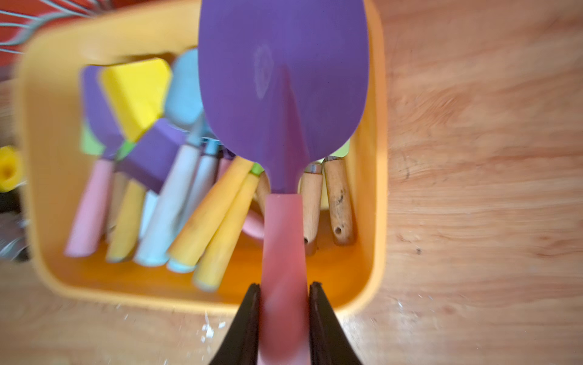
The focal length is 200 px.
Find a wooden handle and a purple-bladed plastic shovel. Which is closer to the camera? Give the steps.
Wooden handle: pixel (126, 232), depth ~ 23.8 cm
Purple-bladed plastic shovel: pixel (284, 53), depth ~ 9.6 cm
Comparison: 9.6 < 23.8
Closer to the camera: purple-bladed plastic shovel
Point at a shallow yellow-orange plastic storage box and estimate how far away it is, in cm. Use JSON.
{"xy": [152, 29], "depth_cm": 18.7}
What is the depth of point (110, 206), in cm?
24.6
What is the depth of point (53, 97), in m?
0.230
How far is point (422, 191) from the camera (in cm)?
21.0
